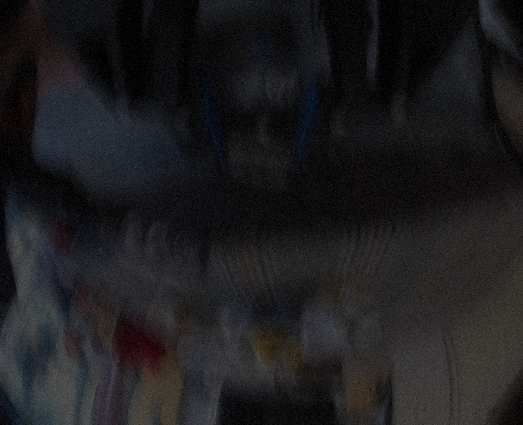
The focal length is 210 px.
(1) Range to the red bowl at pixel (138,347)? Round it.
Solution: 43 centimeters
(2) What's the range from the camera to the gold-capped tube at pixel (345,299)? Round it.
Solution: 21 centimeters
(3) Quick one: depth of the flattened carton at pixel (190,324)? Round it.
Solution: 26 centimeters
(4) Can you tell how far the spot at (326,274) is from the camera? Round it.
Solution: 19 centimeters
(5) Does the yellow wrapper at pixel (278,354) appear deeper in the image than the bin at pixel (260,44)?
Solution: no
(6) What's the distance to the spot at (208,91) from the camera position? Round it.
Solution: 6 centimeters
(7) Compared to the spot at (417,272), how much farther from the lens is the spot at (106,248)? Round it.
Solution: 7 centimeters
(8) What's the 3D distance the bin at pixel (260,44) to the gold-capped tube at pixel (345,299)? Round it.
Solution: 49 centimeters
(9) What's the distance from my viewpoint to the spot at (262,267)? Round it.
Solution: 19 centimeters
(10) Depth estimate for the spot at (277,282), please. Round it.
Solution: 21 centimeters
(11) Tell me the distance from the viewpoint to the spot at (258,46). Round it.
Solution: 34 centimeters
